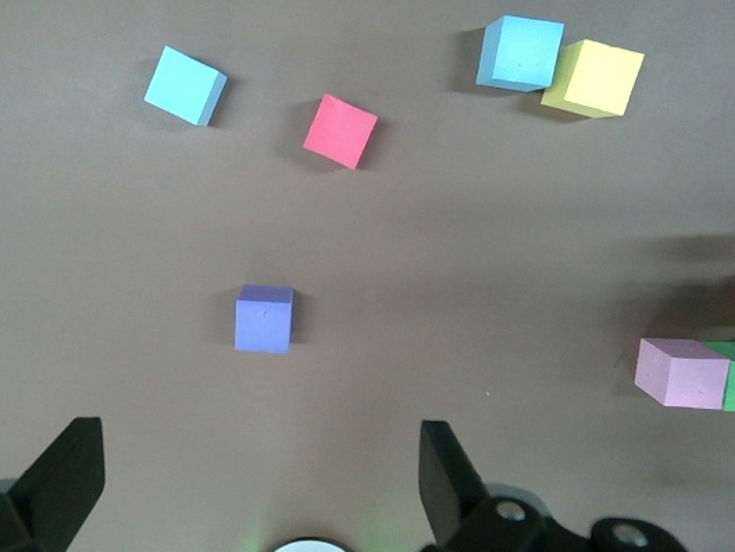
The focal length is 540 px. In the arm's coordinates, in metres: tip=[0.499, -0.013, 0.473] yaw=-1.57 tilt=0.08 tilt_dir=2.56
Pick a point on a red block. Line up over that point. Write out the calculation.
Red block: at (342, 132)
Spot straight below the gripper: (304, 236)
Gap right in the picture ≈ 0.042 m
Gap up in the picture ≈ 0.116 m
Picture right, in the arm's axes = (cos(yaw), sin(yaw)) = (cos(-1.57), sin(-1.57)) = (0.001, -1.000)
Picture up, in the arm's axes = (-sin(yaw), cos(yaw)) = (1.000, 0.001)
Move = gap right × picture right + gap up × picture up = 0.042 × (0.001, -1.000) + 0.116 × (1.000, 0.001) = (0.116, -0.042) m
New position = tip + move = (0.499, -0.013) + (0.116, -0.042) = (0.615, -0.055) m
Distance to move = √(0.116² + (-0.042)²) = 0.123 m
Lined up before moving (within 0.02 m)? 0.123 ≥ 0.02, so no
